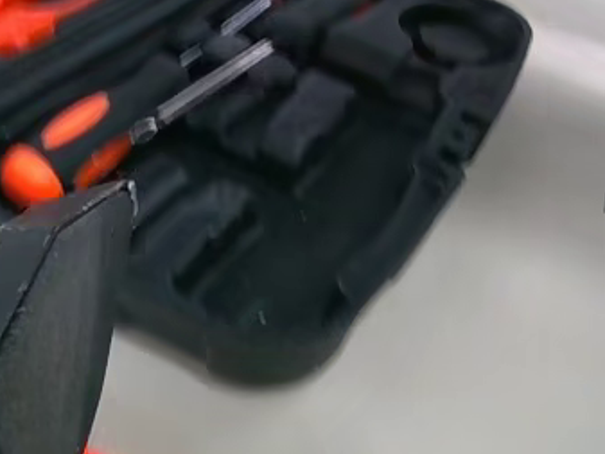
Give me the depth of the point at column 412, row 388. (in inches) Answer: 8 inches
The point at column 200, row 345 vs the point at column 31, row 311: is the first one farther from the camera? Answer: yes
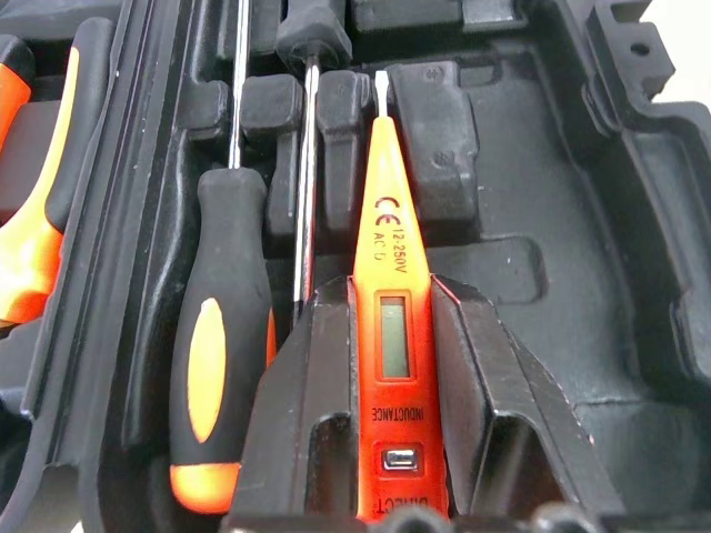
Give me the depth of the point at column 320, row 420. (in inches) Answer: 2 inches
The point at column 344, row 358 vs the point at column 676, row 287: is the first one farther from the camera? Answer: no
